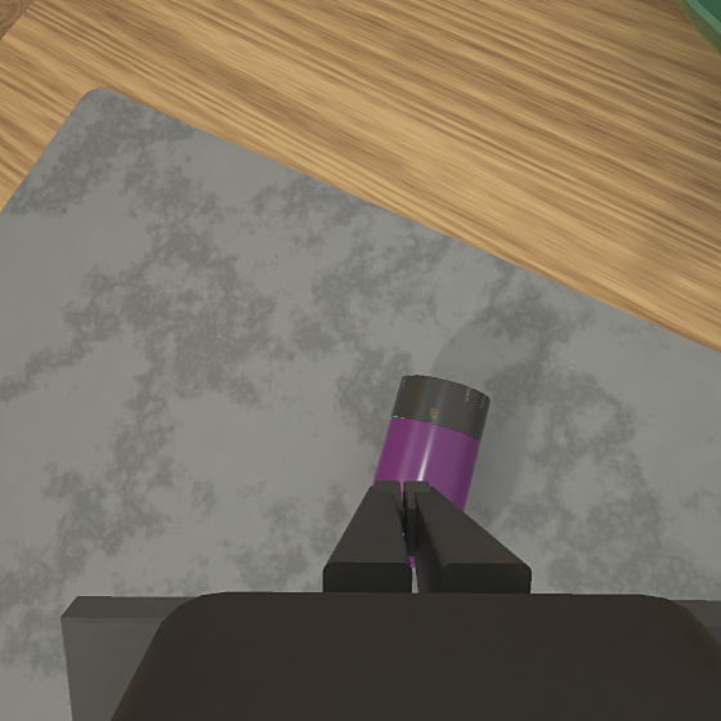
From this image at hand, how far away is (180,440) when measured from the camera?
240 mm

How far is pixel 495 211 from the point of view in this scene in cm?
24.5

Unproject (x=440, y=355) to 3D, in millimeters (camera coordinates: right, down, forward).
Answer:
(32, -2, 230)

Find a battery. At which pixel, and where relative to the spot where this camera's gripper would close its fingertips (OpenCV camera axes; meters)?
[434, 437], offset (0.014, -0.010, 0.046)

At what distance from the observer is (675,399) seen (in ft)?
0.69

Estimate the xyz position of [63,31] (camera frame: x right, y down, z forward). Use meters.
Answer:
(-0.161, -0.179, 0.314)

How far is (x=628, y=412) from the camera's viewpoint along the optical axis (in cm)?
21.3

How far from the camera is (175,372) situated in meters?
0.25

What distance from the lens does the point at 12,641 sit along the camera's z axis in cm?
23.0

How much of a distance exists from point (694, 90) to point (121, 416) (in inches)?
10.98

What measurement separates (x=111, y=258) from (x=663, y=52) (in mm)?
262

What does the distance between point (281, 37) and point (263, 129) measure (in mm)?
52

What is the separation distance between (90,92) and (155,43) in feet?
0.14

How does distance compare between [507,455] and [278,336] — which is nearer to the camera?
[507,455]

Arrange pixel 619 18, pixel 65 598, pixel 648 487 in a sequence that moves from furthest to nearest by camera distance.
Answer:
pixel 619 18 > pixel 65 598 > pixel 648 487

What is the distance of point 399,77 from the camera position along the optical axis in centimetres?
27.0

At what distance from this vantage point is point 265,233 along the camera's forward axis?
10.17 inches

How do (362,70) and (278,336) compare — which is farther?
(362,70)
